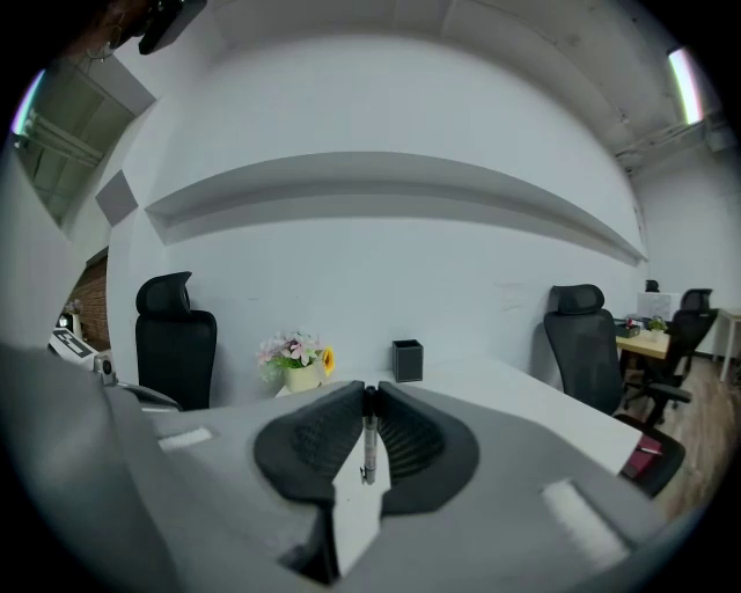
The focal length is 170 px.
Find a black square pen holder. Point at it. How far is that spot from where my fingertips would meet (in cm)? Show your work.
Where the fingertips would meet: at (361, 376), depth: about 10.7 cm
Black square pen holder: at (405, 361), depth: about 51.7 cm
Forward = object depth - fingertip depth = 51.7 - 10.7 = 41.0 cm
Right of the fingertips: about 11.2 cm
Down from the fingertips: about 15.6 cm
Total distance = sqrt(forward^2 + right^2 + down^2) = sqrt(41.0^2 + 11.2^2 + 15.6^2) = 45.3 cm
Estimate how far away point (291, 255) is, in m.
0.591
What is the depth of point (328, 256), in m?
0.601
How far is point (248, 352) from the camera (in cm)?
58.2
